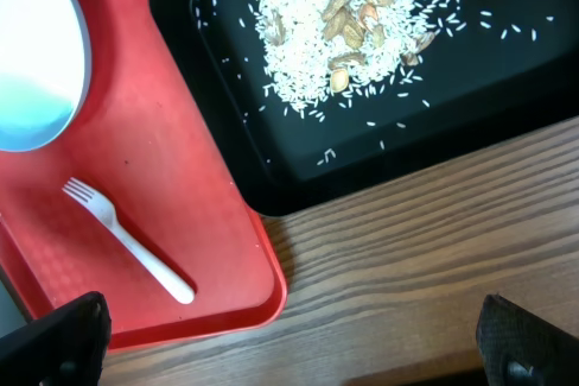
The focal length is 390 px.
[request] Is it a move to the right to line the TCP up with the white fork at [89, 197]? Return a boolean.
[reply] False
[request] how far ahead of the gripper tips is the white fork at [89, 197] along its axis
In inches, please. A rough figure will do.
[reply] About 9 in along the axis.
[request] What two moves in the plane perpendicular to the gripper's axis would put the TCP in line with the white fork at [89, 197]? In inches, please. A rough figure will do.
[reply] Move 8 in to the left and 4 in down.
